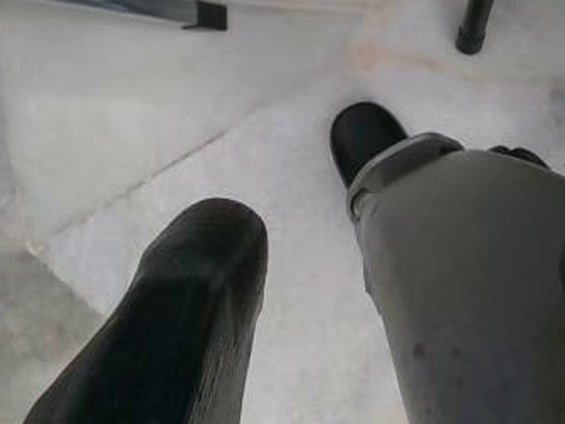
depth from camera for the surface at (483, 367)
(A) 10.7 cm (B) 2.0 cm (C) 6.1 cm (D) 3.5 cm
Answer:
A
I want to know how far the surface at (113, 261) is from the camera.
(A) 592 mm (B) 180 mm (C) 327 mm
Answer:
A
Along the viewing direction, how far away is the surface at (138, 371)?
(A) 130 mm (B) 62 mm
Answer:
B
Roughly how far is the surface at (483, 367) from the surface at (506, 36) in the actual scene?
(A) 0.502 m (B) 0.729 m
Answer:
A
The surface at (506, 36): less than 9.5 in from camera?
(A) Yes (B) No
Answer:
B
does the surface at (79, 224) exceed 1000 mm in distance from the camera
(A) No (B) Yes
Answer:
A
